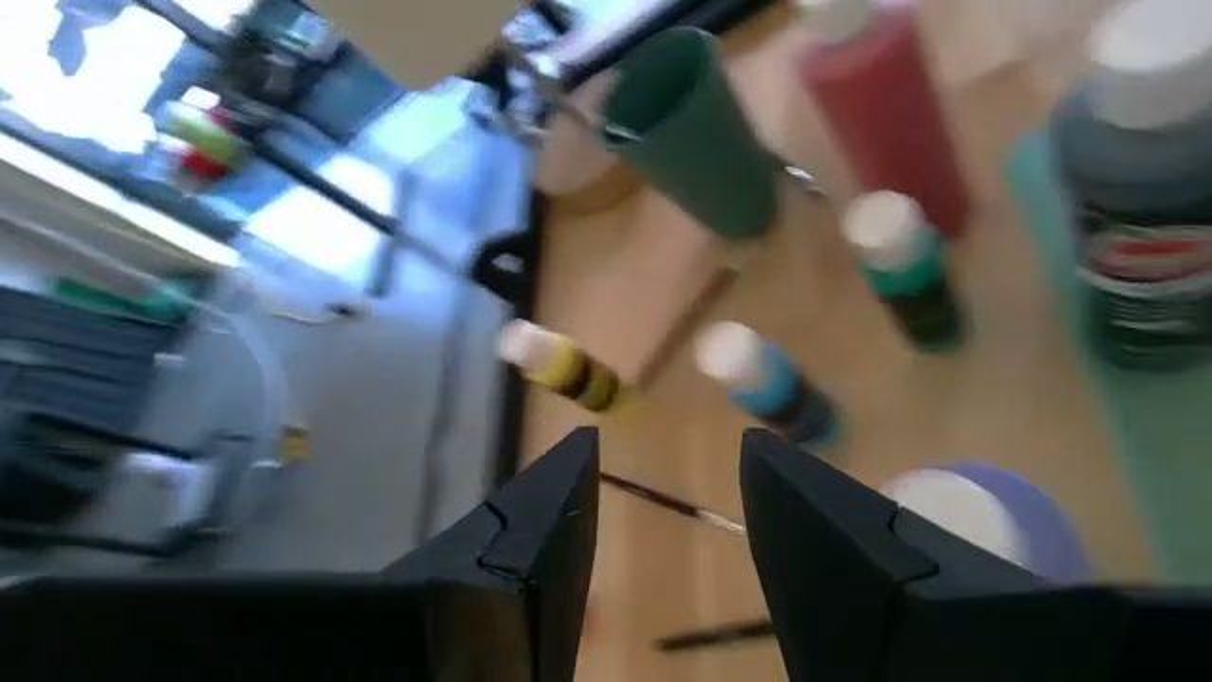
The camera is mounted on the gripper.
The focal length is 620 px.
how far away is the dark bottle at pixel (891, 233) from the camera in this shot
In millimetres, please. 246 mm.
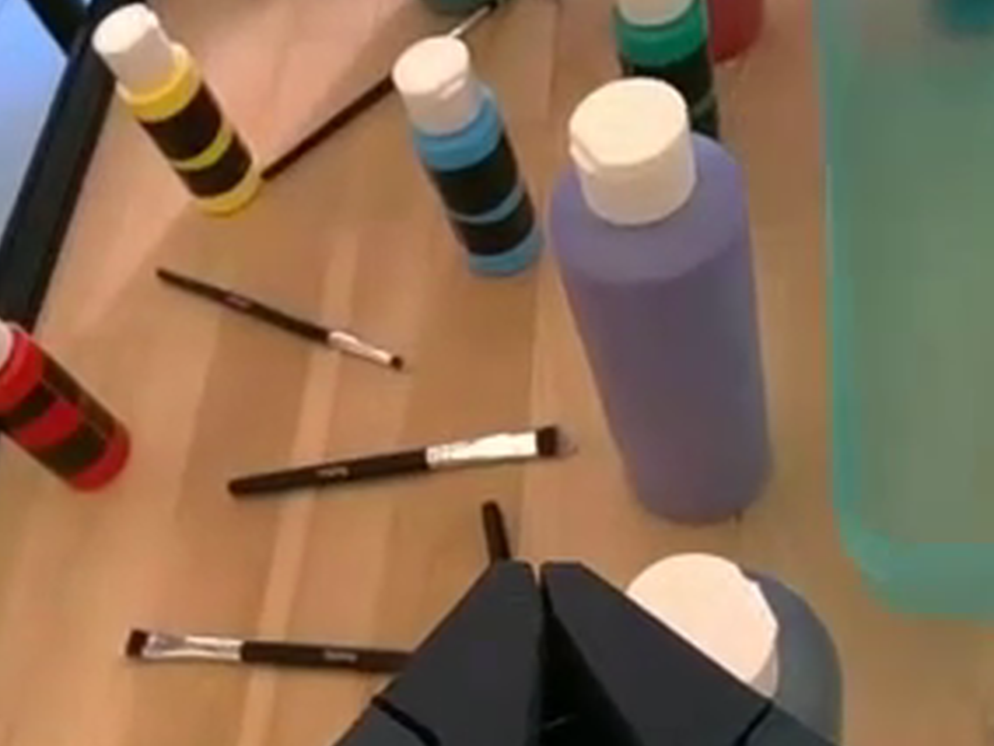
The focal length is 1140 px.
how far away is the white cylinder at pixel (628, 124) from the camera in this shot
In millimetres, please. 257 mm.
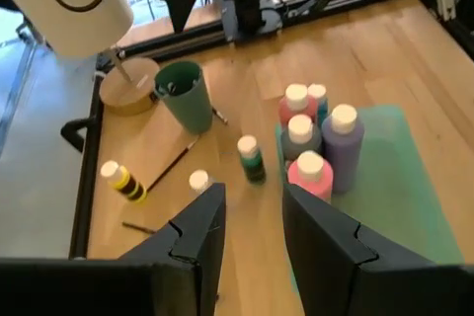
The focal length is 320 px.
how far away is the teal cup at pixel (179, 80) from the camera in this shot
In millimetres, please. 554 mm.
